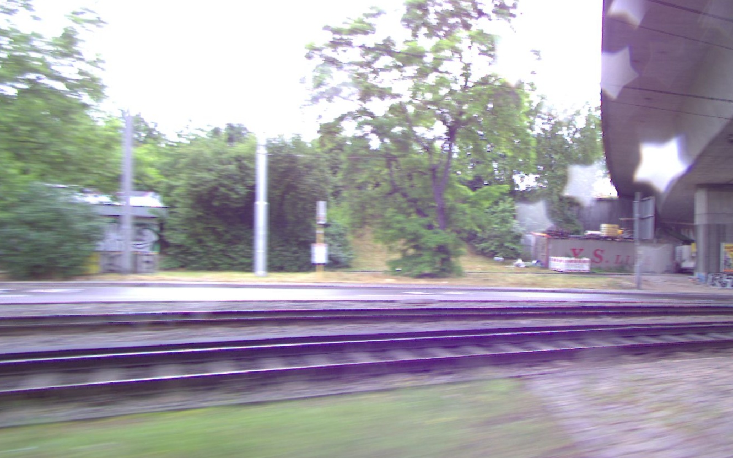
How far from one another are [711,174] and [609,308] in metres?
24.4

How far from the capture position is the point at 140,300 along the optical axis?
42.8 ft

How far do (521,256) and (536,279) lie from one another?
20.9 meters

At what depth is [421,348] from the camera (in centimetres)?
834

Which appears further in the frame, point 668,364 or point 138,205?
point 138,205

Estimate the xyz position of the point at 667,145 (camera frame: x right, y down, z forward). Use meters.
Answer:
(18.14, -4.90, 31.08)

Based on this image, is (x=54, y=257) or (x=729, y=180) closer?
(x=54, y=257)

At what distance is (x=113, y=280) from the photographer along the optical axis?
19.4 metres

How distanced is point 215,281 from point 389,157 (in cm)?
1591

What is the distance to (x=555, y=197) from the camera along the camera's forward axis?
163 feet

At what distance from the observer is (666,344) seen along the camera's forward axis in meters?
8.45

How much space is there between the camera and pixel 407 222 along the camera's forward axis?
28.9 m

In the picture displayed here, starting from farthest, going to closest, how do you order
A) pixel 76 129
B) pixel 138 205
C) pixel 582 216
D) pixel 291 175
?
pixel 582 216 → pixel 138 205 → pixel 291 175 → pixel 76 129

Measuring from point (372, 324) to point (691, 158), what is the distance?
954 inches

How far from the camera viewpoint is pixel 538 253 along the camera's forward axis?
44010 millimetres

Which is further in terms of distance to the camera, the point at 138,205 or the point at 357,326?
the point at 138,205

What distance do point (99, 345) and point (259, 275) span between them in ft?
50.4

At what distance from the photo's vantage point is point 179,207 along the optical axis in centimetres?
3457

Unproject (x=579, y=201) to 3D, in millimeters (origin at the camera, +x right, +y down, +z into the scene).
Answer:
(24414, -3023, 59919)

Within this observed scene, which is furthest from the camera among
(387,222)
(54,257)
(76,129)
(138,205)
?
(138,205)

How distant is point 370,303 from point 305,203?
22.4 m

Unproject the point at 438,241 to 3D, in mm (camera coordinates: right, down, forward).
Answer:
(4139, 693, 30757)

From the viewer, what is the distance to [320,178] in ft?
116
